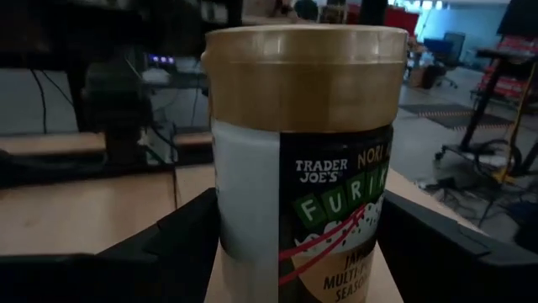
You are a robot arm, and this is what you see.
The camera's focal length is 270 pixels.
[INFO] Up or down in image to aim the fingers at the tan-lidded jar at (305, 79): up
